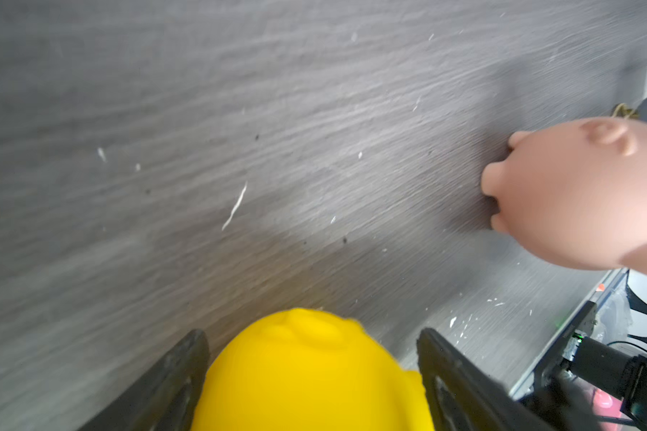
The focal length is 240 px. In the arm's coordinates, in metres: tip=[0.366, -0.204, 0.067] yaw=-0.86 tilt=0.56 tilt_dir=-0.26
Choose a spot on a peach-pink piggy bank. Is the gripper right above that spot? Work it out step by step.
Peach-pink piggy bank: at (569, 183)
Where the gripper would land: (268, 288)
Error right in the picture ≈ 0.194 m
Error up in the picture ≈ 0.054 m
Picture right, in the arm's axes = (cos(yaw), sin(yaw)) = (cos(-0.86), sin(-0.86)) = (0.652, -0.758)
Picture up, in the arm's axes = (-sin(yaw), cos(yaw)) = (0.758, 0.652)
Move = error right × picture right + error up × picture up = 0.194 × (0.652, -0.758) + 0.054 × (0.758, 0.652) = (0.167, -0.112) m
Target = tip + move = (0.366, -0.204) + (0.167, -0.112) = (0.533, -0.316) m
Distance to move = √(0.167² + (-0.112)²) = 0.201 m
Lined up (within 0.02 m)? 0.201 ≥ 0.02, so no
